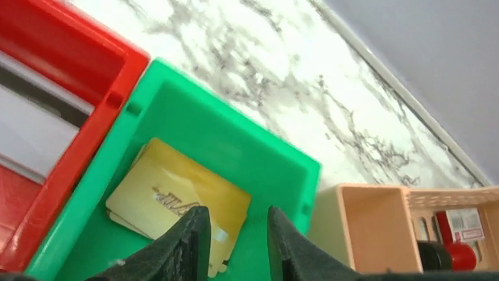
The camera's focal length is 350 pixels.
- To put the green bin located at x=173, y=111 dead centre, is aiming the camera a bit more to the left the correct fix?
- yes
- If you had to nudge the gold card located at x=168, y=185 out of the gripper's reach, which direction, left or right, in the camera frame would you nudge it?
- left
